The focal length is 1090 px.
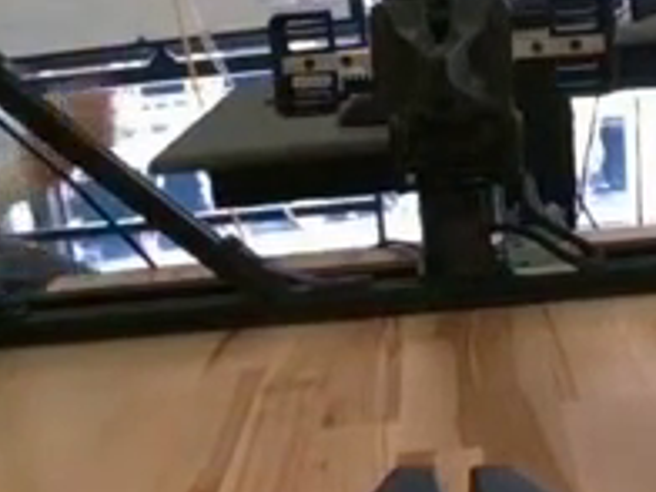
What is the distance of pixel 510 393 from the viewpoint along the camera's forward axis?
606 mm

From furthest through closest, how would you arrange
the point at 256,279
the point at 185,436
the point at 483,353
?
the point at 256,279 → the point at 483,353 → the point at 185,436

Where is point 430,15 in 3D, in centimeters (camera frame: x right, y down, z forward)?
(5.4, -11.9, 57.4)

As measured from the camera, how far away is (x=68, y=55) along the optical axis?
3093mm

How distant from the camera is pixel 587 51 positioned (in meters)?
0.589

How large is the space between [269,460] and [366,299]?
8.84 inches

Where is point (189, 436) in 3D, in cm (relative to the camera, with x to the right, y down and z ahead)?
(-7.7, 10.7, 60.3)

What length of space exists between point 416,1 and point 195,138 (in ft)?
2.218

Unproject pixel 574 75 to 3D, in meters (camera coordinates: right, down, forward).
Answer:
(0.134, -0.092, 0.593)

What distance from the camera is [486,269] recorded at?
29.74 inches

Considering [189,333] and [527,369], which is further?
[189,333]

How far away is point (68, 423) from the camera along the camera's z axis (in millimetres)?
641

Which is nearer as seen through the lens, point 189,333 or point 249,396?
point 249,396

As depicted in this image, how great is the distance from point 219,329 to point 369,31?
0.280 metres

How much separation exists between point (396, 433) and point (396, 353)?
0.118 meters

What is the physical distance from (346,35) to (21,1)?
2.659 meters

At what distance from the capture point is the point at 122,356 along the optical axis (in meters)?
0.747

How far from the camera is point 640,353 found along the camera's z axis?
2.089ft

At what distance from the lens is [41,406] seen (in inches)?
26.44

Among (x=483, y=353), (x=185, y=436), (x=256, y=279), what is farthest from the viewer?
(x=256, y=279)

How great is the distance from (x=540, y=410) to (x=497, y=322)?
0.146 metres

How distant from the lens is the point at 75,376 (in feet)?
2.359
